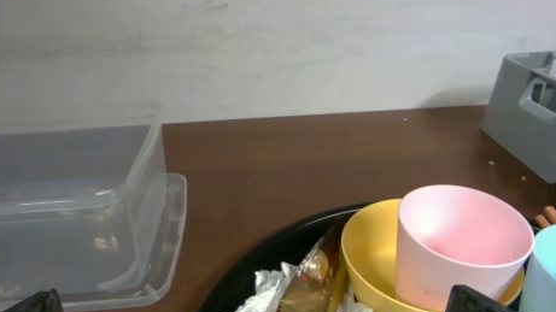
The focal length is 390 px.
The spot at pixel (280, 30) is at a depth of 57.2 cm.
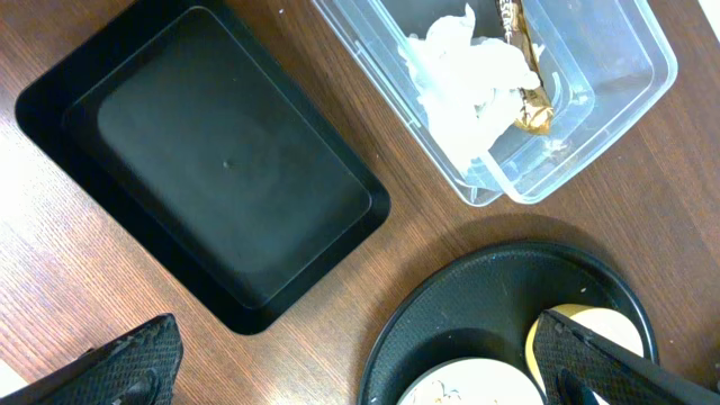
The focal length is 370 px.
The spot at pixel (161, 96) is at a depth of 33.1 cm.
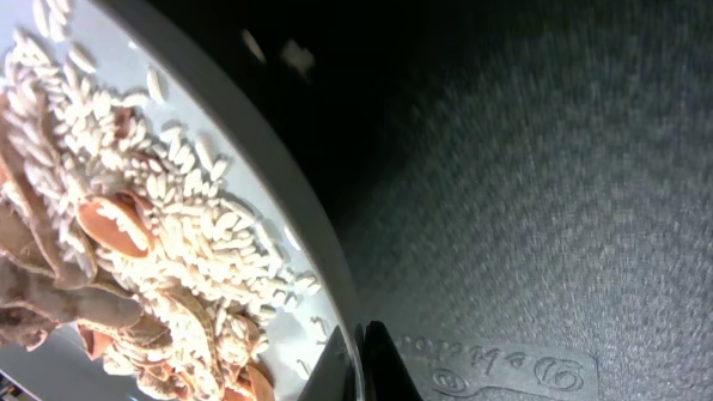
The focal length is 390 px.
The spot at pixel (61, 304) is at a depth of 13.3 cm.
